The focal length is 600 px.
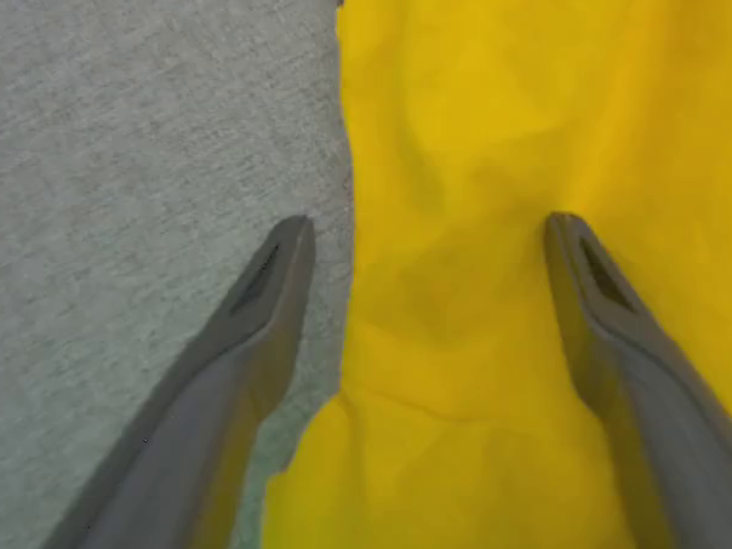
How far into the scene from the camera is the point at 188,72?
117 mm

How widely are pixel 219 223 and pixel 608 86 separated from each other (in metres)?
0.077

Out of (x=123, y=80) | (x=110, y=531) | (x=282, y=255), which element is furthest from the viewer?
(x=123, y=80)

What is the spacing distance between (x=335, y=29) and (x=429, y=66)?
0.082 feet

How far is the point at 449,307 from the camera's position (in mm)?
101

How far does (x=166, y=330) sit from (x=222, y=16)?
64 mm

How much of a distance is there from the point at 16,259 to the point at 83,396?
0.096 feet

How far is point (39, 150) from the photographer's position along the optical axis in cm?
11.8

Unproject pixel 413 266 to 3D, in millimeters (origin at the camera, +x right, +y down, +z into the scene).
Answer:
(8, -2, 100)

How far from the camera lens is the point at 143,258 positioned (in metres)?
0.111

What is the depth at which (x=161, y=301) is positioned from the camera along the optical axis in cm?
11.0

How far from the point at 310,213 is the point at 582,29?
6.0 cm

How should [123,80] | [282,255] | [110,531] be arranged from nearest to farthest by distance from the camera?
[110,531] → [282,255] → [123,80]

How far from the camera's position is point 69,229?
0.374 feet

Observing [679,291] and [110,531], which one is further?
[679,291]

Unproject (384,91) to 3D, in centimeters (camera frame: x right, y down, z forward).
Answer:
(0.3, -3.4, 10.7)

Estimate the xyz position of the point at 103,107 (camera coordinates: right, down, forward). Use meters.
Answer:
(-0.053, -0.034, 0.118)

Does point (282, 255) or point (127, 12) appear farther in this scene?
point (127, 12)

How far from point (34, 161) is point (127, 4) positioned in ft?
0.126

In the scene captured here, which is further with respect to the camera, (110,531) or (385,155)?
(385,155)

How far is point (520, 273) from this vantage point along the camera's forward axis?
0.102m

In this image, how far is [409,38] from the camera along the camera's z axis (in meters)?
0.104

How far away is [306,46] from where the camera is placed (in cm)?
11.5
